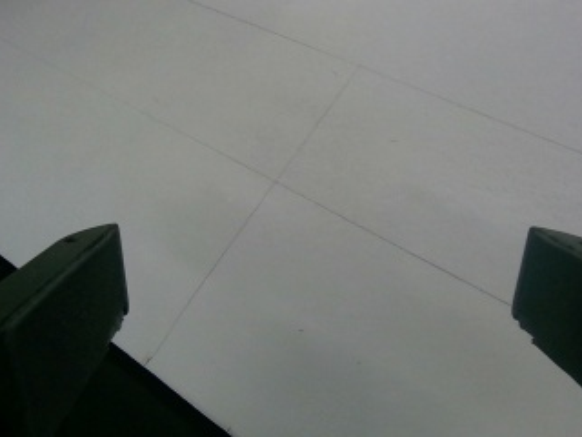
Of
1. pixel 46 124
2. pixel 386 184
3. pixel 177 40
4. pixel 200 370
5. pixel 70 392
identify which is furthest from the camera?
pixel 177 40

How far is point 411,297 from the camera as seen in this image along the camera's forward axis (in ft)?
0.59

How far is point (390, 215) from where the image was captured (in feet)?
0.65

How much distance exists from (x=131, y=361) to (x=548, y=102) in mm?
252

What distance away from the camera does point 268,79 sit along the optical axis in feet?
0.79

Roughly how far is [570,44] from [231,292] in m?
0.24

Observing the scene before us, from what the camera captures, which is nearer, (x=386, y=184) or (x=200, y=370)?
(x=200, y=370)

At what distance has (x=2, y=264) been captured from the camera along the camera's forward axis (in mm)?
202

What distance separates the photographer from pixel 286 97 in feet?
0.76

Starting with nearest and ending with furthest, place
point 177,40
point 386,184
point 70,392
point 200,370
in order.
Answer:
point 70,392 < point 200,370 < point 386,184 < point 177,40

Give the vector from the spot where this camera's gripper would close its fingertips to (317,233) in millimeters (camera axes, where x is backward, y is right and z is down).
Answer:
(-84, 7, -1)

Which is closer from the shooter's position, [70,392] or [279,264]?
[70,392]

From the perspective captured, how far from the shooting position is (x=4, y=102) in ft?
0.81

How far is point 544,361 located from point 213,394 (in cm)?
14.0

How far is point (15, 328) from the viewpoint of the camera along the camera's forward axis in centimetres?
5.6

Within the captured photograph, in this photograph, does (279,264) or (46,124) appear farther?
(46,124)

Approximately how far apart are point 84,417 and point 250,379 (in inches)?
2.91

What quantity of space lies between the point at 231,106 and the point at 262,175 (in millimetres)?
52

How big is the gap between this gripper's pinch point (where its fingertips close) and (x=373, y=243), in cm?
8.7

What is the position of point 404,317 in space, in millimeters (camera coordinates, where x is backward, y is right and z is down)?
(-177, 51, 44)

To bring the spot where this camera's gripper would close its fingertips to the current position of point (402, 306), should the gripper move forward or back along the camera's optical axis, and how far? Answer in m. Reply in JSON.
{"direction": "forward", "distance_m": 0.066}

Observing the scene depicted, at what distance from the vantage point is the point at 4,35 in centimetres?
27.3

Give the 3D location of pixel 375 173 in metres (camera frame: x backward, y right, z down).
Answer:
(-0.207, 0.044, -0.023)

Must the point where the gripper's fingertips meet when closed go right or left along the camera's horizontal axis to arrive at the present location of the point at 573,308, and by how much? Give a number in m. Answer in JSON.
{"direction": "right", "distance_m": 0.044}

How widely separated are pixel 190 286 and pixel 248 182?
62 mm

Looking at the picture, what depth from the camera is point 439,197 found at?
0.20 meters

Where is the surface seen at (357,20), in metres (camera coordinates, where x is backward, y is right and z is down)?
(-0.254, 0.043, -0.127)
